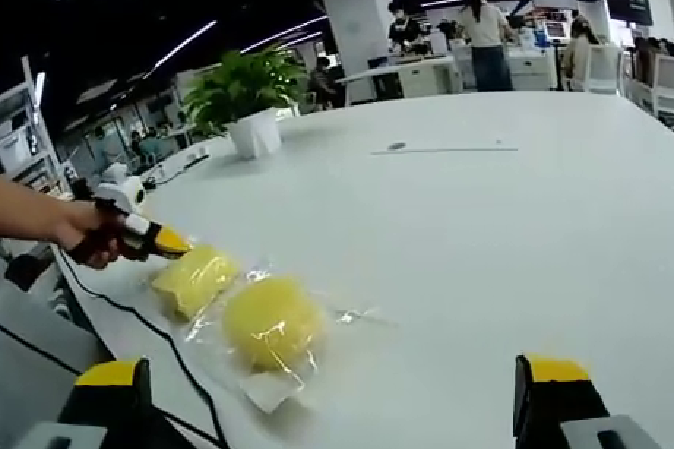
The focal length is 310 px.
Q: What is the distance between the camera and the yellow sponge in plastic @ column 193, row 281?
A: 32.7 cm
